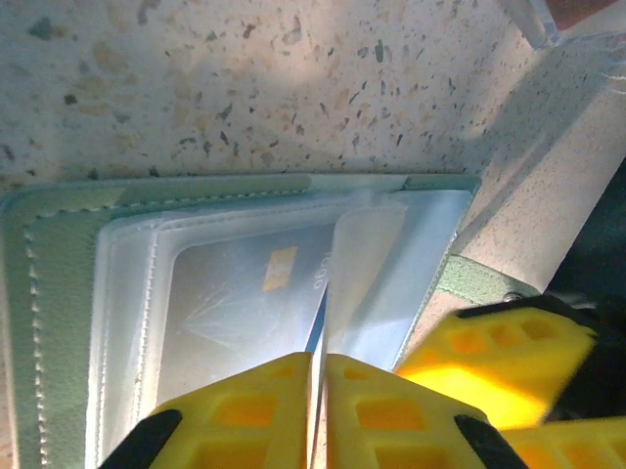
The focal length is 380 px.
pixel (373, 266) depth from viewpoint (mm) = 123
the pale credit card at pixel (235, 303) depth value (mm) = 84
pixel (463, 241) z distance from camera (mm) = 199
